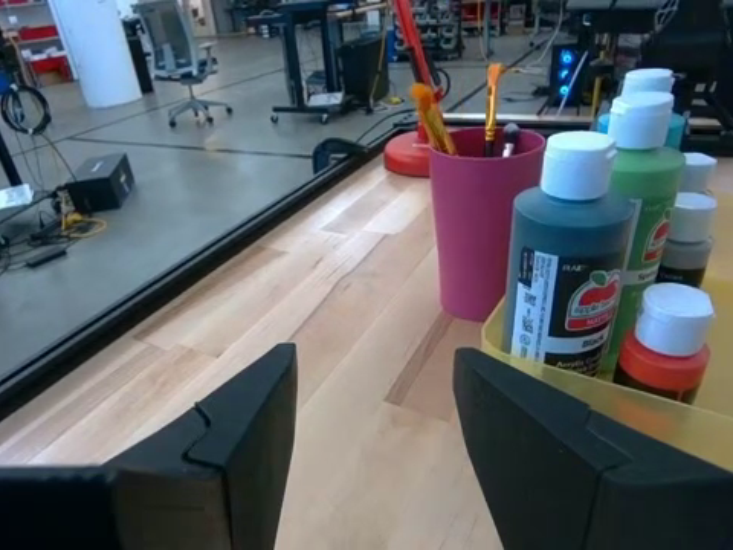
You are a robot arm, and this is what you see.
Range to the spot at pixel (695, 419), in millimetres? 212 millimetres
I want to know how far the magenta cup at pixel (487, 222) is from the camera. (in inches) 13.1 inches
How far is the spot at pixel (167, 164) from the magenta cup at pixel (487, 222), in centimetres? 310.8 centimetres
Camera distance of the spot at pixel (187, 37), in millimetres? 3383 millimetres
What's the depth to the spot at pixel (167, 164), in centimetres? 305.5 centimetres
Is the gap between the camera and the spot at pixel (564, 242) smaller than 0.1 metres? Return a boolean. false
